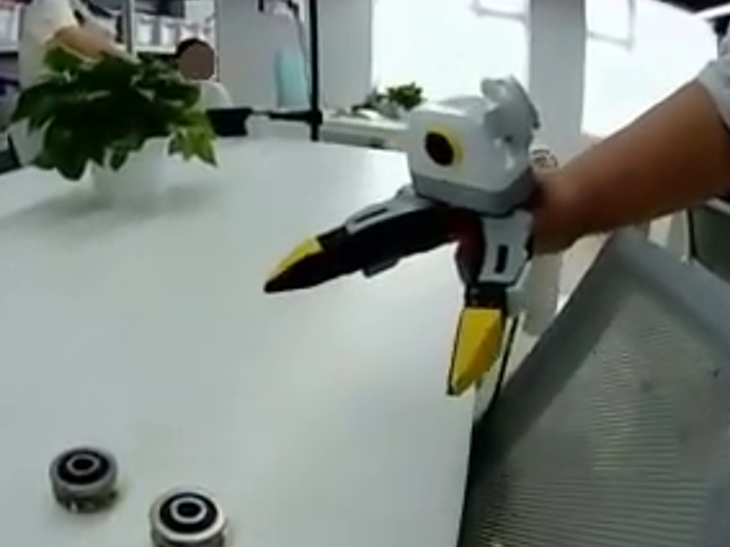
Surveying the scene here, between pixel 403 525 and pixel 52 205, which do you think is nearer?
pixel 403 525

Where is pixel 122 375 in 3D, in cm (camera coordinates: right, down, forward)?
(-19.2, 8.0, 39.7)

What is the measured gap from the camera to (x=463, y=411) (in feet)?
1.41

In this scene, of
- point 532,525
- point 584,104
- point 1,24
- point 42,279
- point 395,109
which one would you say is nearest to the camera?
point 532,525

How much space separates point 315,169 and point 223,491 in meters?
1.18

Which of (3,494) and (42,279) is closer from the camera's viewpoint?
(3,494)

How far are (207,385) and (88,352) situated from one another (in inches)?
4.67

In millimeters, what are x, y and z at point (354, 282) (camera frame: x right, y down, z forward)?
(-12, 11, 656)

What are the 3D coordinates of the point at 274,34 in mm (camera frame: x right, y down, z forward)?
(-768, -2528, 5365)

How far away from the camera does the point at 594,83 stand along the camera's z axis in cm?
528.4

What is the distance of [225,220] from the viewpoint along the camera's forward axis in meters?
0.85

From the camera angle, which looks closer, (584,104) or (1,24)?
(1,24)

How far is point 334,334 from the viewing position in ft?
1.71

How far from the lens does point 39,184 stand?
1048 mm

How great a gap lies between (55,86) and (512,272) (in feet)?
2.77

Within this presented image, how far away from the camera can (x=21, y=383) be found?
36.0 cm

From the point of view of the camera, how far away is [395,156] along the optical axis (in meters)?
1.81

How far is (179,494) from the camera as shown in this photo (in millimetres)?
264

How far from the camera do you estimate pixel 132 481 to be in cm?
28.9

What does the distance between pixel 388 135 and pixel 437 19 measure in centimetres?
261.3

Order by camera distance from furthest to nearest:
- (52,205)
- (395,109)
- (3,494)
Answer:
(395,109), (52,205), (3,494)

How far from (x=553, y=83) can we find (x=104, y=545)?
19.736 feet

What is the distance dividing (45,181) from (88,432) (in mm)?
994
